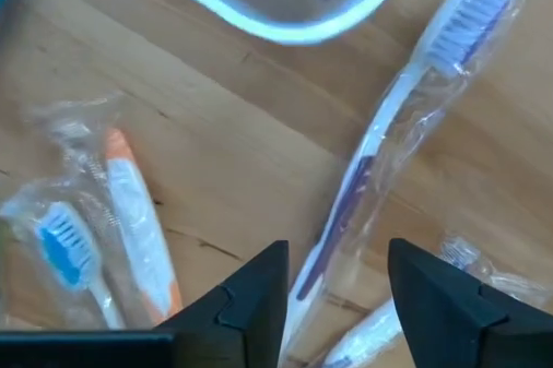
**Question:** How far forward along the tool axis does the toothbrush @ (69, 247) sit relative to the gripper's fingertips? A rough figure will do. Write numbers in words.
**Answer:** Two centimetres

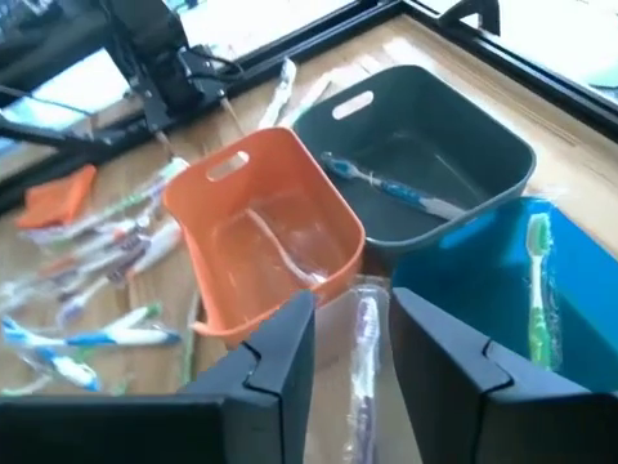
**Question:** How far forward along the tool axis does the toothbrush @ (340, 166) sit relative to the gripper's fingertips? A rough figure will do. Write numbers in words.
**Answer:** Thirty-five centimetres

